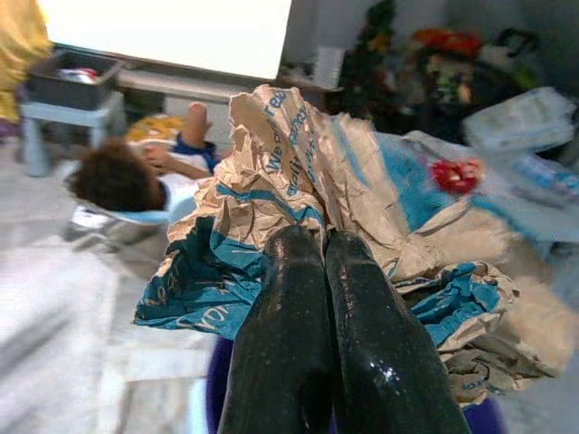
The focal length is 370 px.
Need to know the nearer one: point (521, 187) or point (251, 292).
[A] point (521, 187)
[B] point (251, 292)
B
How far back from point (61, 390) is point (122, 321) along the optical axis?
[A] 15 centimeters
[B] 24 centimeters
A
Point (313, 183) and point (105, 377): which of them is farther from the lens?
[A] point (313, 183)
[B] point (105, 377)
B
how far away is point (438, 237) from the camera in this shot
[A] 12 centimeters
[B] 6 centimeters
A
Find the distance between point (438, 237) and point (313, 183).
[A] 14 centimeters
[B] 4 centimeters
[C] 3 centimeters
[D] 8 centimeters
B
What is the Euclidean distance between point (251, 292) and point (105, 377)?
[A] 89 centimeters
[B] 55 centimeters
A
